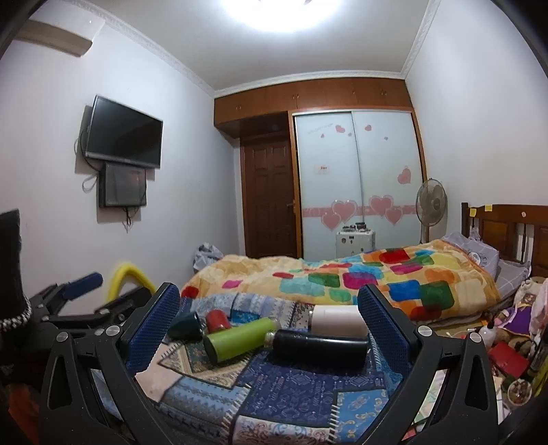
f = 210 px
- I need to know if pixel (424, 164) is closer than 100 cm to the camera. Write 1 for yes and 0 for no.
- 0
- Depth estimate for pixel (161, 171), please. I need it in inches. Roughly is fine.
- 65 in.
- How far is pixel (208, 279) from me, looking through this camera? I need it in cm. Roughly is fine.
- 98 cm.
